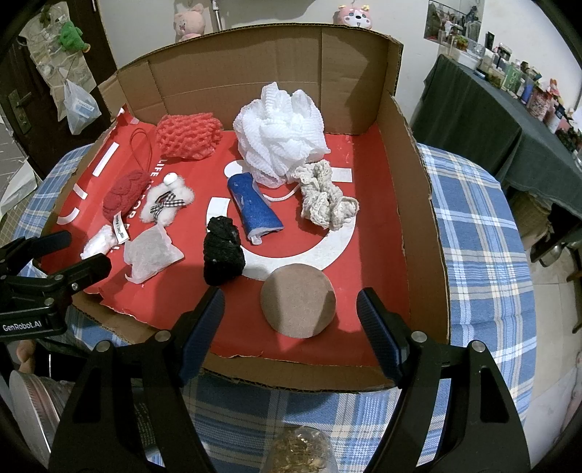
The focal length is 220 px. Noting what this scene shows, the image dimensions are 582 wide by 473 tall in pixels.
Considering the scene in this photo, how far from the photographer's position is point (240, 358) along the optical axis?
0.126m

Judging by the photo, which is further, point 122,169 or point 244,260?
point 122,169

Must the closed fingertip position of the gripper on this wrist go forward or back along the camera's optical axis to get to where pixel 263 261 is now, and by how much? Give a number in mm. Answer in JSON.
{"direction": "forward", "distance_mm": 47}

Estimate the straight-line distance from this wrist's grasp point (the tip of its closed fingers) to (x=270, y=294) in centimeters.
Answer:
2.9

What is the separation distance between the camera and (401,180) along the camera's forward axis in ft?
0.514

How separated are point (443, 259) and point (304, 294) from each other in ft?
0.305

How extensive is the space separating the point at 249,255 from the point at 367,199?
0.118 metres

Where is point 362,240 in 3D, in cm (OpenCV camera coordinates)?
(6.1, 0.7, 18.2)

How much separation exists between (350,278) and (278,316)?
0.204 ft

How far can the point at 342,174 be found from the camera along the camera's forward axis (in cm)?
22.5

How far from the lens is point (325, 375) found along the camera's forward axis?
0.110m

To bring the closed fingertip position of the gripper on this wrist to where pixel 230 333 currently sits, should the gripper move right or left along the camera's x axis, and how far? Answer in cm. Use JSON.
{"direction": "left", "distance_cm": 4.4}

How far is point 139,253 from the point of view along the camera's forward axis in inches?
6.33

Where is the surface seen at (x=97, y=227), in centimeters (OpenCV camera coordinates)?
(-22.8, -0.6, 19.5)

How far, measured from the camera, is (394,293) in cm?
13.9

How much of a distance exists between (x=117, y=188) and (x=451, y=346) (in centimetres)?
30.3

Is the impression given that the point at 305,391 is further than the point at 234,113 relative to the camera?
No

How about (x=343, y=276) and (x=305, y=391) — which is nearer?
(x=305, y=391)

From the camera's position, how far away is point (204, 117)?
21.8 centimetres

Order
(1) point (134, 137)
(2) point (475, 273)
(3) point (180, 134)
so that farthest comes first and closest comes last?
(1) point (134, 137) > (3) point (180, 134) > (2) point (475, 273)

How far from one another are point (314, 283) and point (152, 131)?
309mm

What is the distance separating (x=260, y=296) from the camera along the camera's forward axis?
0.156m

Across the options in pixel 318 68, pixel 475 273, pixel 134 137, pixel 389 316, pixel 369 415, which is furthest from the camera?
pixel 134 137

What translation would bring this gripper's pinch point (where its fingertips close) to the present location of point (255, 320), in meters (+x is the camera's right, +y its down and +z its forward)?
(-0.025, 0.027, 0.022)

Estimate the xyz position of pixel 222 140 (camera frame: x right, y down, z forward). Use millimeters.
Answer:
(-86, -117, 264)

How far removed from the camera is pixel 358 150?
24.1 centimetres

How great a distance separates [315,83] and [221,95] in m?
0.114
